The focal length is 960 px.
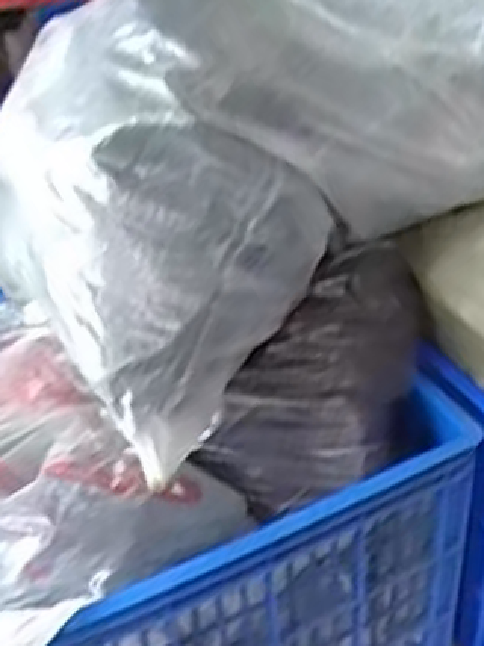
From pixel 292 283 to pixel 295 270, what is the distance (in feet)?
0.088

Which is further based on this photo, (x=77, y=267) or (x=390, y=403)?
(x=390, y=403)

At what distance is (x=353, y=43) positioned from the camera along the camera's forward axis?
104.3 cm

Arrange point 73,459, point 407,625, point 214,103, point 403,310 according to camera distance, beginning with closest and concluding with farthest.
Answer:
point 214,103, point 73,459, point 403,310, point 407,625

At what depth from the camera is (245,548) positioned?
3.533ft

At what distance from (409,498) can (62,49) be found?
64.4cm

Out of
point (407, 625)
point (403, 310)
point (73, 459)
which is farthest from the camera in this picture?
point (407, 625)

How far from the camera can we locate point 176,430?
3.298 ft

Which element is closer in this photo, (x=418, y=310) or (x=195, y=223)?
(x=195, y=223)

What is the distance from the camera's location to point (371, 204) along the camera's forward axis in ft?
3.650

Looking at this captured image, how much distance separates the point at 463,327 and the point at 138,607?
52.1cm

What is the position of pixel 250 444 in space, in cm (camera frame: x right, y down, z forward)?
(1.0, 14.7, 116.2)

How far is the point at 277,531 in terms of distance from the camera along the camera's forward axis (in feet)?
3.563

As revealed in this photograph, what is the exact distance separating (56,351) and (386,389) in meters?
0.439

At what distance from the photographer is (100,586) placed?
1027 millimetres

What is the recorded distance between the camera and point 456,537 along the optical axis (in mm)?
1284

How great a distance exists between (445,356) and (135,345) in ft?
1.456

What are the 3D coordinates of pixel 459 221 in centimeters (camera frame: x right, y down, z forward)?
(26.8, -12.4, 119.5)

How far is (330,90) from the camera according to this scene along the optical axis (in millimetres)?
1034

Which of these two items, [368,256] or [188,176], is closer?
[188,176]

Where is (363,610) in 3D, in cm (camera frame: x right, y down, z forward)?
(16.4, 38.9, 126.6)

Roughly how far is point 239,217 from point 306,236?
0.085 m

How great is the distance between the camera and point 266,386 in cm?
114.9
